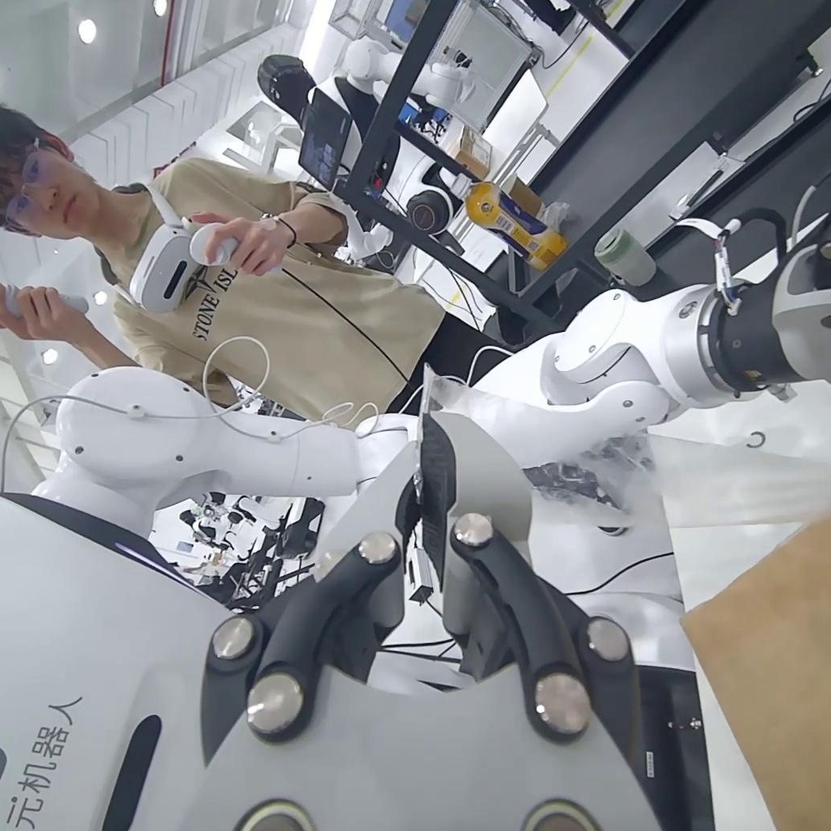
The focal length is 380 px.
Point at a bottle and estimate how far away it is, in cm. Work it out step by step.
Pixel: (493, 209)
Endpoints: (468, 191), (557, 258)
Span in pixels = √((557 − 468)² + (258 − 191)²) = 111 px
True span ≈ 17.2 cm
Depth = focal length × true span / span in pixels = 380 × 17.2 / 111 = 58.9 cm
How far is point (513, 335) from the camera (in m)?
1.322
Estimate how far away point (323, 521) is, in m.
2.794
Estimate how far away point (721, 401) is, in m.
0.233
